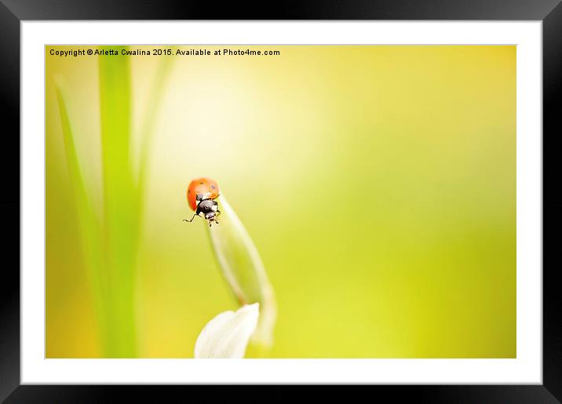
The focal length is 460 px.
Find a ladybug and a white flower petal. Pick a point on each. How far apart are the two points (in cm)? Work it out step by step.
Ladybug: pixel (203, 198), depth: about 7.2 cm
White flower petal: pixel (228, 333), depth: about 7.3 cm
Gap across the image: about 2.2 cm
Depth gap = 7.3 - 7.2 = 0.1 cm
Distance = sqrt(gap across the image^2 + depth gap^2) = sqrt(2.2^2 + 0.1^2) = 2.2 cm
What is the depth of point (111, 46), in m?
0.07
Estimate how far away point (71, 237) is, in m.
0.07
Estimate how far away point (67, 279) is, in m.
0.07
